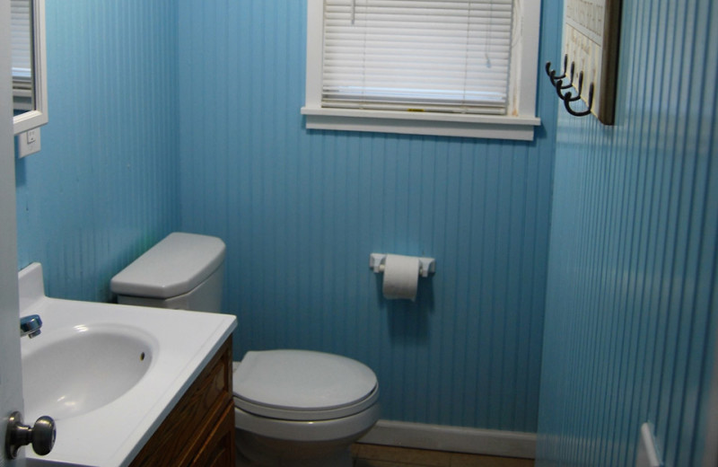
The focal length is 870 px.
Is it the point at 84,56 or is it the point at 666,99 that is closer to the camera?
the point at 666,99

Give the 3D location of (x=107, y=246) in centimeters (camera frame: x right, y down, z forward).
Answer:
(-68, 4, 237)

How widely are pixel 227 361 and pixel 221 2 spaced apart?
1.30 m

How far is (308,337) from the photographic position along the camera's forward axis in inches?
120

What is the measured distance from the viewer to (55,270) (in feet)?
6.91

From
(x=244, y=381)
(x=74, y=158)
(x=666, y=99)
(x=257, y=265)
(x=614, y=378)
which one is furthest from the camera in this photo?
(x=257, y=265)

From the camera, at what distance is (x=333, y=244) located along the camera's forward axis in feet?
9.70

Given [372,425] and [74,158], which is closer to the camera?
[74,158]

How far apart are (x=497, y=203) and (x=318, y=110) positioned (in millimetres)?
658

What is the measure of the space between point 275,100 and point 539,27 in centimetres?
87

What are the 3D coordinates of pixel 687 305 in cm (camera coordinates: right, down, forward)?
(36, 8, 95)

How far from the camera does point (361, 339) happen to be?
302cm

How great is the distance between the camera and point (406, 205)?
289 cm

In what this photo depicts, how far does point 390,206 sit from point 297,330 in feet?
1.83

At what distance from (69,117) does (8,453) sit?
3.80 feet

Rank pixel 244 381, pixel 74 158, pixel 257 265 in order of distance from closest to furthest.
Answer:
pixel 74 158 < pixel 244 381 < pixel 257 265

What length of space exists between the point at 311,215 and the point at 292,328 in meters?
0.41

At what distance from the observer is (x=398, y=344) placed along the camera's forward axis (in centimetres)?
301

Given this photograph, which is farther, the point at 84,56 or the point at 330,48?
the point at 330,48

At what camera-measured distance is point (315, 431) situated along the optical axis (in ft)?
7.91

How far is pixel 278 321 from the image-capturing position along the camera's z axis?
9.98 feet

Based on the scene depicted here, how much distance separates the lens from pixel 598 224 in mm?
1579

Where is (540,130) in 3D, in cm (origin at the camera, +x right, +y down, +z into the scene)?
(58, -33, 277)
